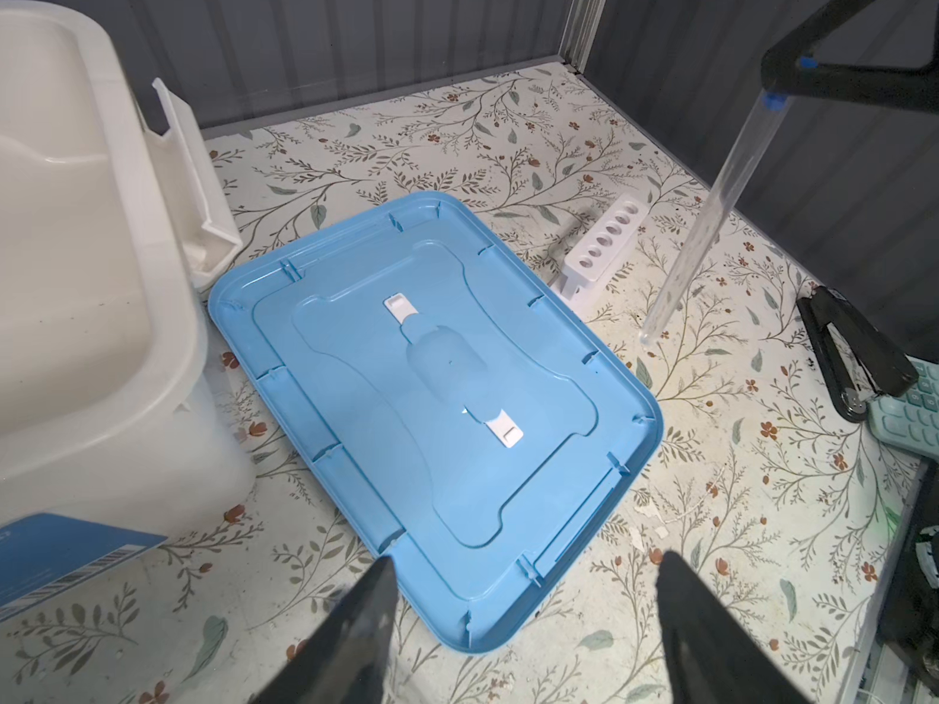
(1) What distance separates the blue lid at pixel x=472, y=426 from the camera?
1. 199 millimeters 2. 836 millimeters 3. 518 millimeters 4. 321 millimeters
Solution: 4.
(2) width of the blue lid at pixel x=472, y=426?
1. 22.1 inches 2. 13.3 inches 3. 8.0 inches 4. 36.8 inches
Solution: 2.
